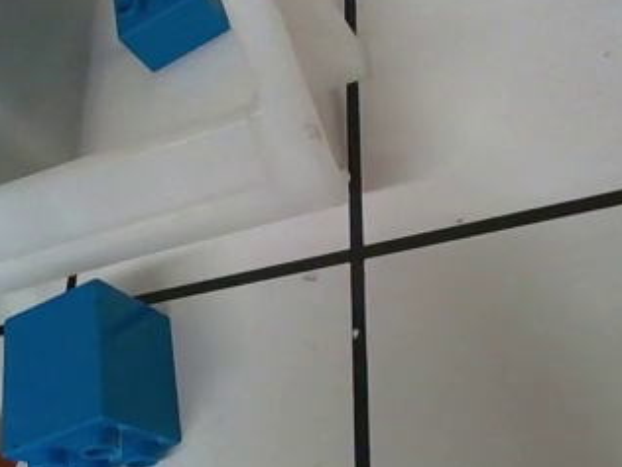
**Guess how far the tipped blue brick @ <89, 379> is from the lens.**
About 19 centimeters.

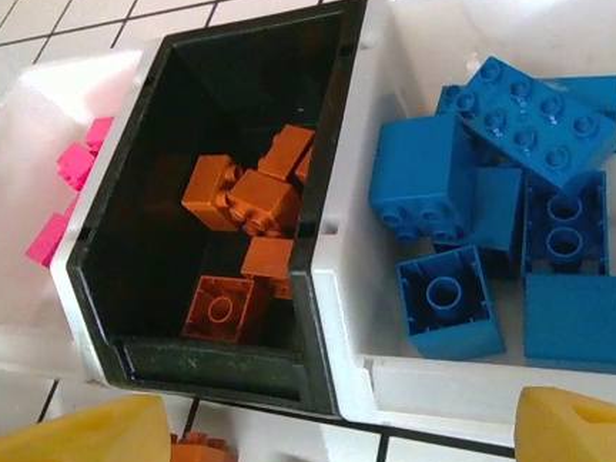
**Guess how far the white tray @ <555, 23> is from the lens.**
About 23 centimeters.

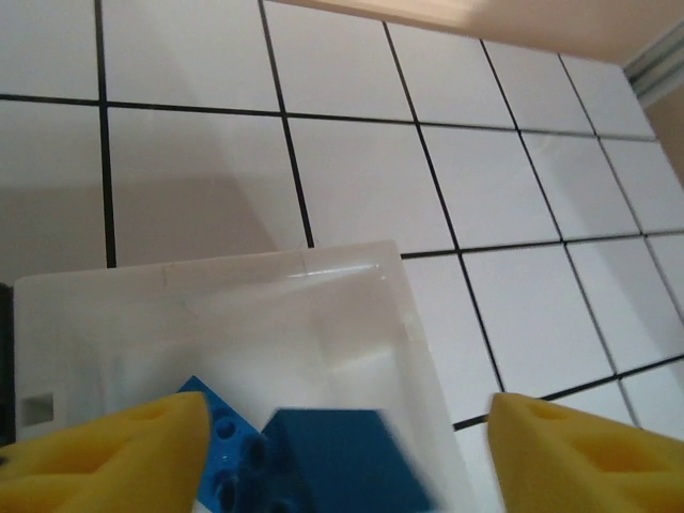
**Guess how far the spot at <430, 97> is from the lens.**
About 32 centimeters.

